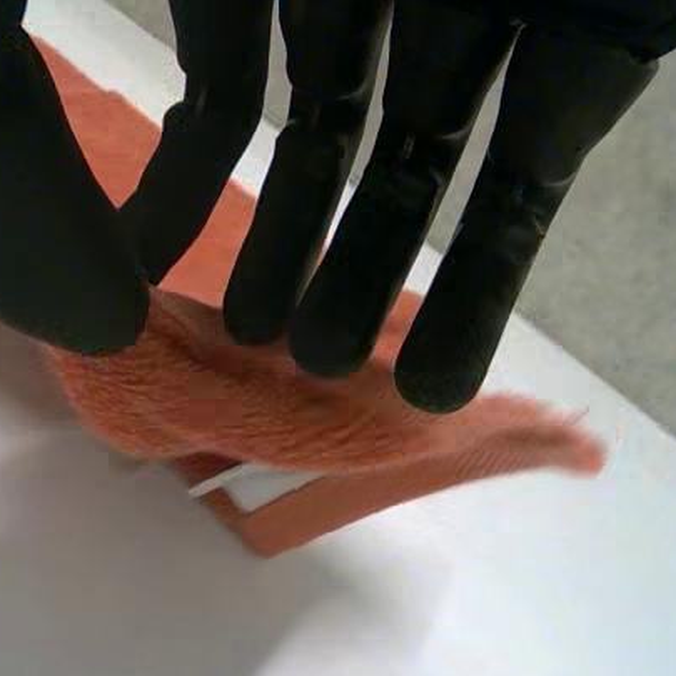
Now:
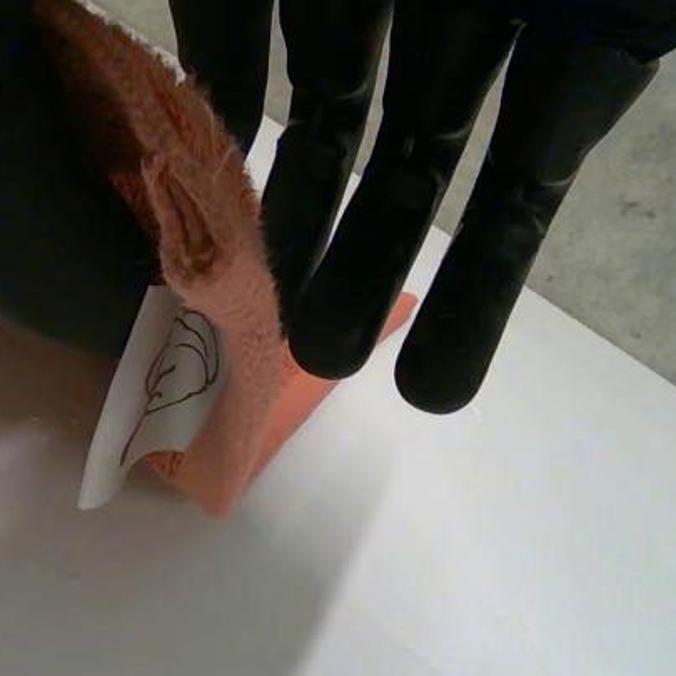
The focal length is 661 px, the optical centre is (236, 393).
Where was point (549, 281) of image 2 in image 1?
[616, 370]
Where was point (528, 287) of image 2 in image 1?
[593, 373]
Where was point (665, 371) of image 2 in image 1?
out of view
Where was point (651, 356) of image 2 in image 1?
out of view
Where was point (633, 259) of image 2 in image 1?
out of view
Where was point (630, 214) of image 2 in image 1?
out of view
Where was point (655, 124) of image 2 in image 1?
out of view
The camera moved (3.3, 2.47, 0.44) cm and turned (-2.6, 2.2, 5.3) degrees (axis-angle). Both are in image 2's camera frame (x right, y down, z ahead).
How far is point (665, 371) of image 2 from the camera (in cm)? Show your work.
Same point in image 1: out of view, so can't triangulate
Depth by eye ≈ 61.9 cm
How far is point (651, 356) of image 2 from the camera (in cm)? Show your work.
Same point in image 1: out of view, so can't triangulate
Depth by eye ≈ 62.0 cm
